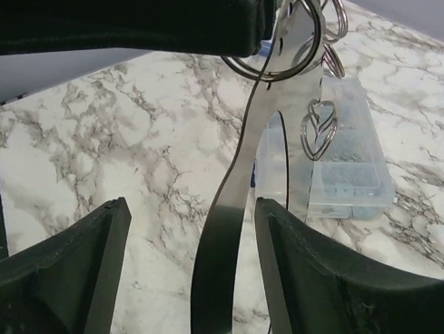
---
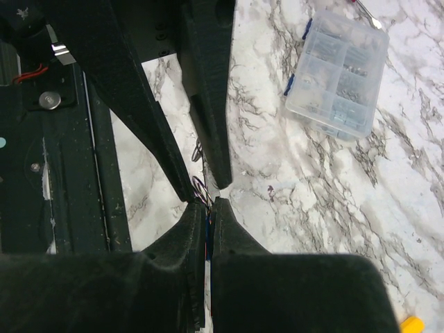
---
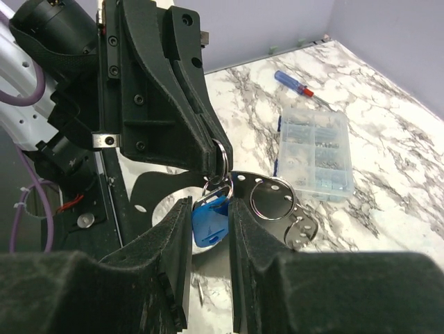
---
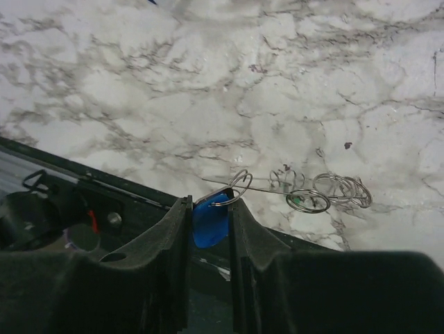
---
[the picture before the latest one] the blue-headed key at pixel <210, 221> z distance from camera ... 145 millimeters
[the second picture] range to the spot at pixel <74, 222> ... 362 millimeters
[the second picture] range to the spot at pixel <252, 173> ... 409 millimeters
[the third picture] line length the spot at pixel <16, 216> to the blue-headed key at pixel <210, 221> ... 510 millimeters
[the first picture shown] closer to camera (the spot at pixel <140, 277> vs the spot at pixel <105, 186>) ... the spot at pixel <140, 277>
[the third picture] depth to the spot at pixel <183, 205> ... 128 millimeters
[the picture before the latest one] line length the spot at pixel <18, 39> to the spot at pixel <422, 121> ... 747 millimeters
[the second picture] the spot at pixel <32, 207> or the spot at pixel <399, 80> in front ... the spot at pixel <32, 207>
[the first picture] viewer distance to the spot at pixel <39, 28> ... 72 millimeters
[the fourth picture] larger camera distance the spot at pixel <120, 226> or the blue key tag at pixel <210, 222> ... the spot at pixel <120, 226>
